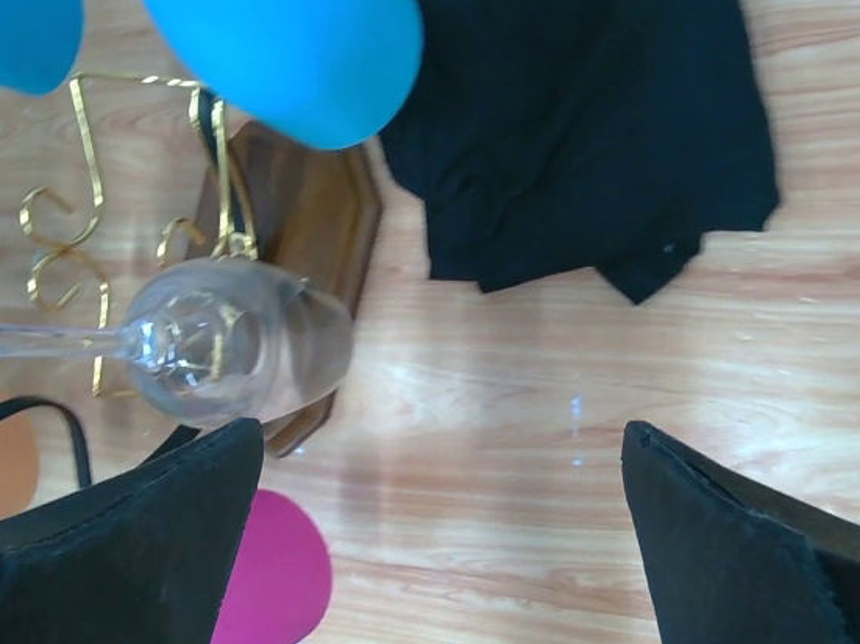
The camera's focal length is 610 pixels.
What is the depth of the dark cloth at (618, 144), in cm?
34.5
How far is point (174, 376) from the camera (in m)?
0.212
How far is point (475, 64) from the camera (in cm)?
32.4
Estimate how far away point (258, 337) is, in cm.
22.5
